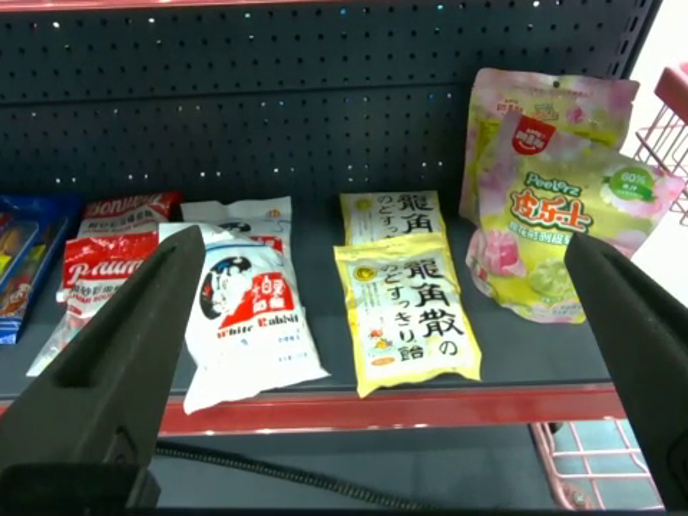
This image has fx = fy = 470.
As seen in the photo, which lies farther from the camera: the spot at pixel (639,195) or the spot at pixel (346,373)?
spot at pixel (346,373)

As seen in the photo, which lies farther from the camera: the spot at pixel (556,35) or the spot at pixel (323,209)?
spot at pixel (323,209)

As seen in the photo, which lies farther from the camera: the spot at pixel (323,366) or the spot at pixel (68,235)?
spot at pixel (68,235)

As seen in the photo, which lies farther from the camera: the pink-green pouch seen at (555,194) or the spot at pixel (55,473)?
pink-green pouch seen at (555,194)

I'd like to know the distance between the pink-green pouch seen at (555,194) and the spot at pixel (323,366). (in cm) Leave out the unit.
24.0

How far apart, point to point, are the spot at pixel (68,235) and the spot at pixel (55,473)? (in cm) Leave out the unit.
54.0

